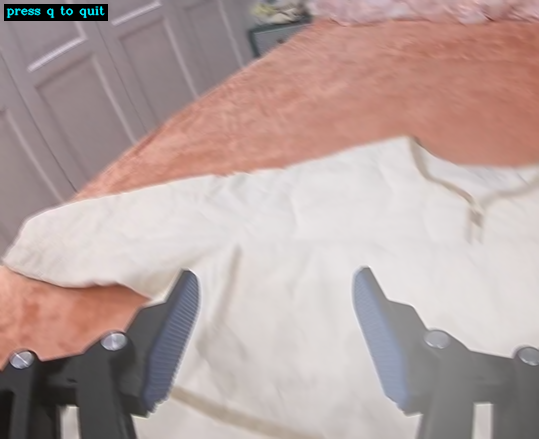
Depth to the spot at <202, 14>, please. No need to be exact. ~142 cm
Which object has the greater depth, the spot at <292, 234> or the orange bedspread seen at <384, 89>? the orange bedspread seen at <384, 89>
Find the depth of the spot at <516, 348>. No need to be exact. ~18 cm
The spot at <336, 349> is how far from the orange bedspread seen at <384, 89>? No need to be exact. ~50 cm
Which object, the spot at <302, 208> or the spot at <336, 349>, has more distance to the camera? the spot at <302, 208>
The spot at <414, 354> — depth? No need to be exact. ~7 cm
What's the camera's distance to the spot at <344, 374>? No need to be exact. ~22 cm
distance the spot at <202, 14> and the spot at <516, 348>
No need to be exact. ~174 cm
